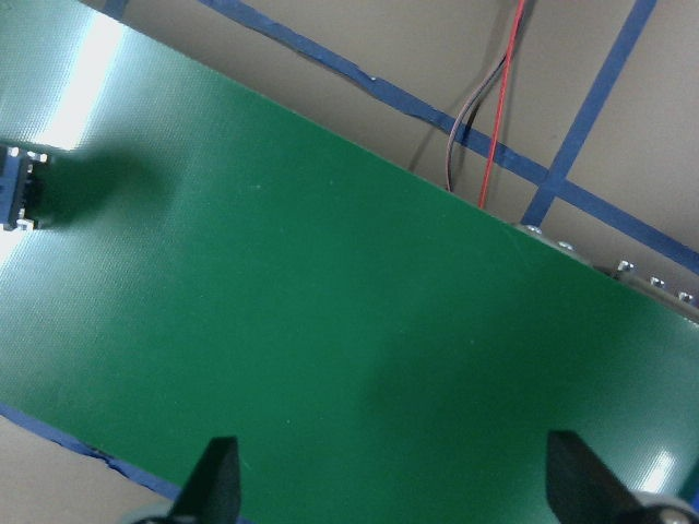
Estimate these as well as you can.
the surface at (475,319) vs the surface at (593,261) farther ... the surface at (593,261)
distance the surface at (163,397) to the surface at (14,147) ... 4.3 in
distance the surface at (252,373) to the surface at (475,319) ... 3.5 in
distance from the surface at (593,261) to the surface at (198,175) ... 8.1 in
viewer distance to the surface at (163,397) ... 7.7 in
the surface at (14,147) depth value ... 7.3 in
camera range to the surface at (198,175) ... 7.5 in
